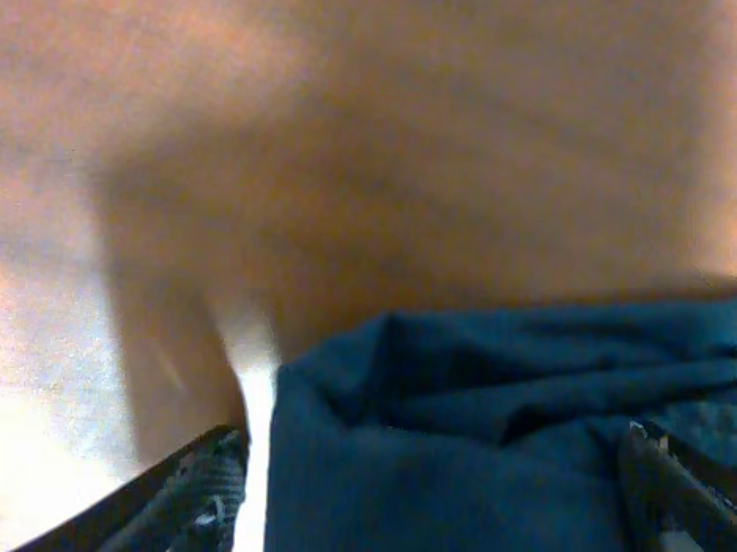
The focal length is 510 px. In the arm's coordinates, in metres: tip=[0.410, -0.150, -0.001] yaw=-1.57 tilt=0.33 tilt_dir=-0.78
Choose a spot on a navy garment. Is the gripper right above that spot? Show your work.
Navy garment: pixel (556, 401)
Where the gripper would land: (426, 450)
Gap right in the image: about 0.028 m
Gap up in the image: about 0.005 m
Image right, in the arm's axes = (cos(yaw), sin(yaw)) = (cos(-1.57), sin(-1.57)) = (0.001, -1.000)
Image up, in the arm's axes = (-sin(yaw), cos(yaw)) = (1.000, 0.001)
Move = gap right * image right + gap up * image up = 0.028 * (0.001, -1.000) + 0.005 * (1.000, 0.001) = (0.005, -0.028) m
Goal = tip + move = (0.410, -0.150) + (0.005, -0.028) = (0.415, -0.178) m
Distance to move = sqrt(0.005^2 + (-0.028)^2) = 0.028 m
Lined up (within 0.02 m)? 0.028 >= 0.02, so no
